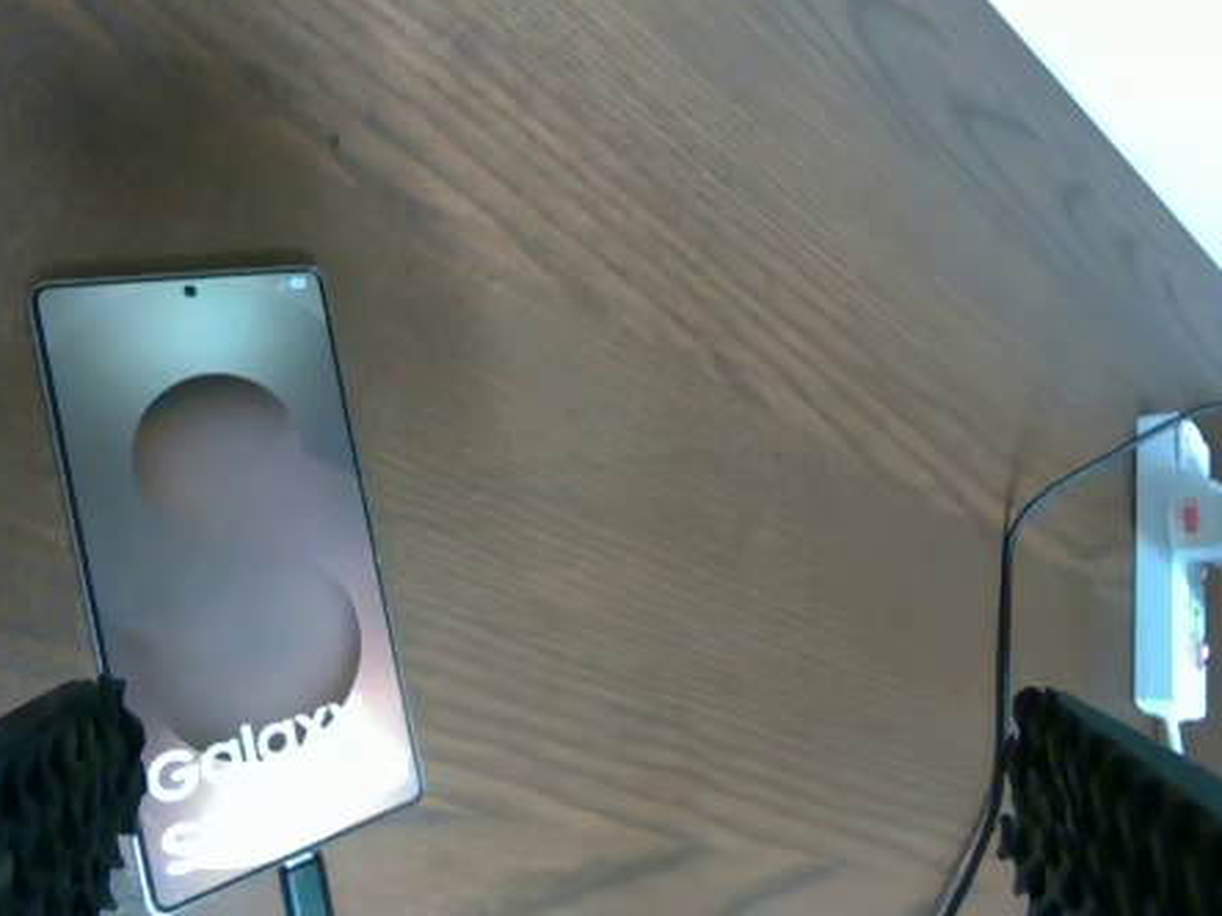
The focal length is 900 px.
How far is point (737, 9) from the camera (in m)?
0.422
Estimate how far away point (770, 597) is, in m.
0.383
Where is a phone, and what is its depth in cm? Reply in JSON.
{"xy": [191, 382], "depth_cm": 24.0}
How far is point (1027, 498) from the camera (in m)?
0.530
